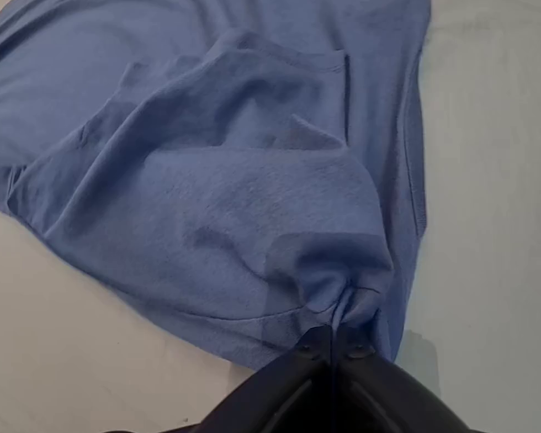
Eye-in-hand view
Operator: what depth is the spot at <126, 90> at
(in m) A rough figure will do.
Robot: 0.21 meters
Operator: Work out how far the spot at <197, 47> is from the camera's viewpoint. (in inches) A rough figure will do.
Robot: 9 inches
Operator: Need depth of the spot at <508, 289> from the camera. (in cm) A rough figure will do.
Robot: 15 centimeters
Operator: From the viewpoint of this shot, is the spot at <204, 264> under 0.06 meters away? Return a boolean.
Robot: False
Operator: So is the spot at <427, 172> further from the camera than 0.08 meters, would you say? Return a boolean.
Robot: True
